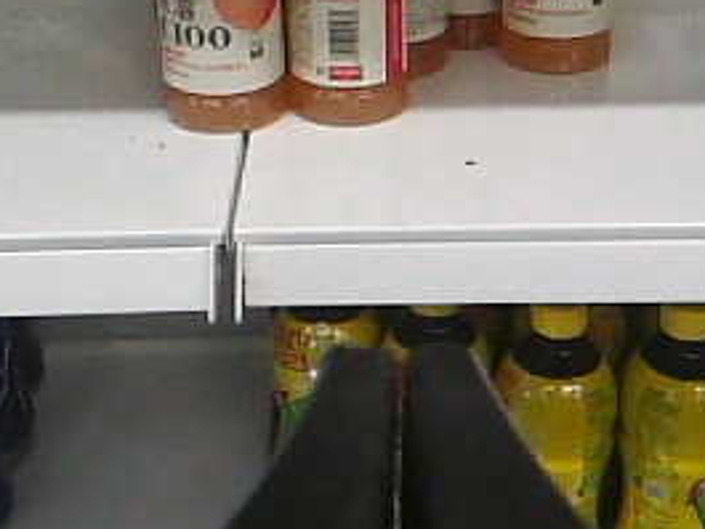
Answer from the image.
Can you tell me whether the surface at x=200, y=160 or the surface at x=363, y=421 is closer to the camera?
The surface at x=363, y=421 is closest.

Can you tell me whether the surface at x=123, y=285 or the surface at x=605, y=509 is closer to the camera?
The surface at x=123, y=285 is closest.

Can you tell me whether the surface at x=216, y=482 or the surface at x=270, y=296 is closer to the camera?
The surface at x=270, y=296 is closest.

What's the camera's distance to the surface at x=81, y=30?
The surface at x=81, y=30 sits about 79.5 cm away.

